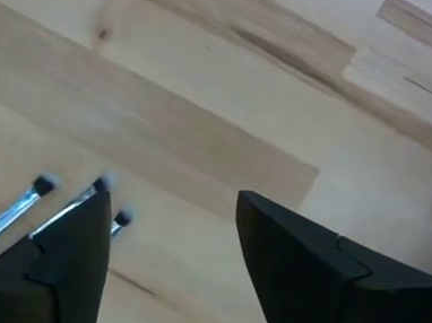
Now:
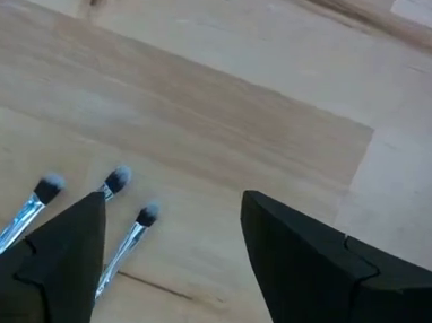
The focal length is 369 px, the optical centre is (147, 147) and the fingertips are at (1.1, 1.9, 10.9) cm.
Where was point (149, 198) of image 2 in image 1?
[127, 202]
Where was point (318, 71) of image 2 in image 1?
[279, 116]
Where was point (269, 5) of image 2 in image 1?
[247, 58]
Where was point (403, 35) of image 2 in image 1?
[351, 97]
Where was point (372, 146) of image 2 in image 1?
[317, 181]
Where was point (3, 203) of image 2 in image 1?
[4, 192]
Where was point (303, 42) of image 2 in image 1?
[270, 91]
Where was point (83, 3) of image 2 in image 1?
[94, 37]
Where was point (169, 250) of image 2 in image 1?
[140, 248]
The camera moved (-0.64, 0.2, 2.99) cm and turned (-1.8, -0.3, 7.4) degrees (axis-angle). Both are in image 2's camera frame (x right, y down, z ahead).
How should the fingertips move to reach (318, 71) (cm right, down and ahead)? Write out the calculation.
Match in image 1: (279, 116)
Lens distortion: small
Corrected for the turn = (279, 116) rotated by (1.8, 0.3, -7.4) degrees = (276, 87)
Shift in x = 276 − 318 = -42 px
Pixels from centre = 276 − 147 = 129 px
Depth = (focal length × move right − pixels from centre × move ahead) ÷ shift = (369 × (-0.64) − 129 × 2.99) ÷ (-42) = (-236.16 − 385.71) ÷ (-42) = -621.87 ÷ (-42) = 14.8 cm
Right of the camera = (x − centre x) × depth ÷ focal length = (318 − 147) × 14.8 ÷ 369 = 6.9 cm
Down from the camera = (y − centre y) × depth ÷ focal length = (71 − 147) × 14.8 ÷ 369 = -3.0 cm
From the fingertips = (right, down, depth) − fingertips = (6.9, -3.0, 14.8) − (1.1, 1.9, 10.9) = (5.8, -4.9, 3.9) cm
Would the fingertips close on that exact spot? no
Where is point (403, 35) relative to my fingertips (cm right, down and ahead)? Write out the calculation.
Match in image 1: (351, 97)
Lens distortion: small
Corrected for the turn = (351, 97) rotated by (1.8, 0.3, -7.4) degrees = (346, 59)
Shift in x = 346 − 403 = -57 px
Pixels from centre = 346 − 147 = 199 px
Depth = (focal length × move right − pixels from centre × move ahead) ÷ shift = (369 × (-0.64) − 199 × 2.99) ÷ (-57) = (-236.16 − 595.01) ÷ (-57) = -831.17 ÷ (-57) = 14.6 cm
Right of the camera ≈ 10.3 cm
Down from the camera ≈ -4.5 cm
From the fingertips = (right, down, depth) − fingertips = (10.3, -4.5, 14.6) − (1.1, 1.9, 10.9) = (9.2, -6.4, 3.7) cm
Would the fingertips close on that exact spot? no
